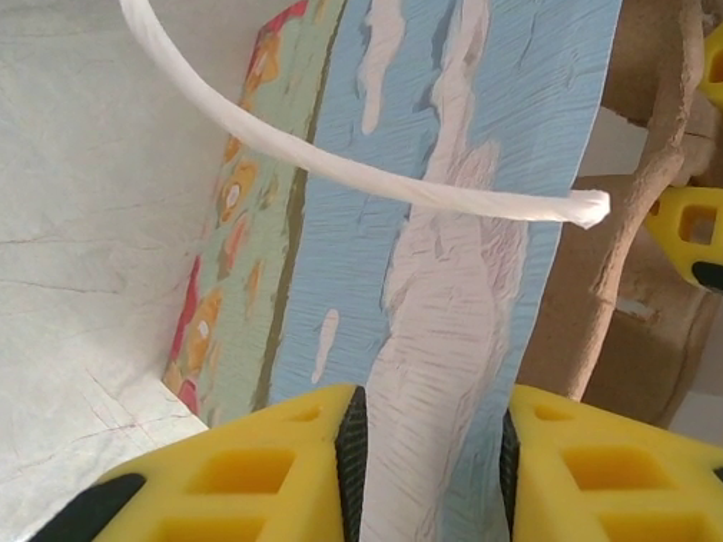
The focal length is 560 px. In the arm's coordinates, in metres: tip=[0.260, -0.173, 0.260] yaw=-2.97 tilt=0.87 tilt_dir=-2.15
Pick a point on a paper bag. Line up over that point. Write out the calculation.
Paper bag: pixel (458, 142)
Spot straight below the gripper: (118, 327)
Gap right in the picture ≈ 0.020 m
Gap up in the picture ≈ 0.051 m
Picture right, in the arm's axes = (cos(yaw), sin(yaw)) = (cos(-2.97), sin(-2.97)) = (-0.985, -0.171)
Picture up, in the arm's axes = (-sin(yaw), cos(yaw)) = (0.171, -0.985)
Move = gap right * picture right + gap up * picture up = 0.020 * (-0.985, -0.171) + 0.051 * (0.171, -0.985) = (-0.011, -0.054) m
New position = tip + move = (0.260, -0.173) + (-0.011, -0.054) = (0.249, -0.227) m
Distance to move = sqrt((-0.011)^2 + (-0.054)^2) = 0.055 m
Lined up to begin with (within 0.02 m)? 0.055 >= 0.02, so no
